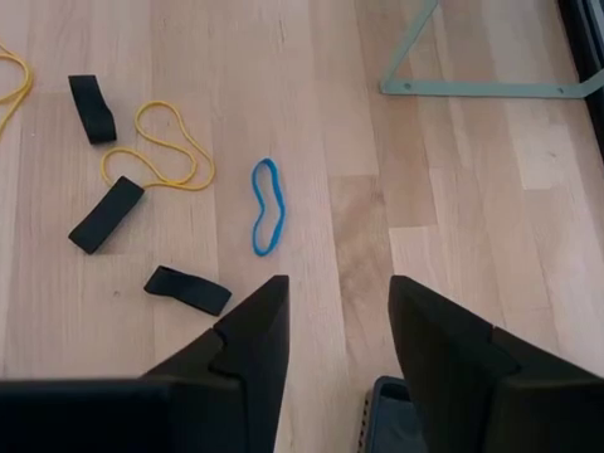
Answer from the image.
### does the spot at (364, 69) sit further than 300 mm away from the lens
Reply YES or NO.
YES.

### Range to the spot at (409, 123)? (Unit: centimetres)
37.3 cm, roughly.

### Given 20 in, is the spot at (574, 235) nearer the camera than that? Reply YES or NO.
YES.

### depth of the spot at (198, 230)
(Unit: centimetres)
31.5 cm, roughly.

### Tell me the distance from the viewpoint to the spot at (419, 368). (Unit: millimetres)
Estimated at 87 mm.

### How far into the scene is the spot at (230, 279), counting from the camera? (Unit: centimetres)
Roughly 31.0 cm.

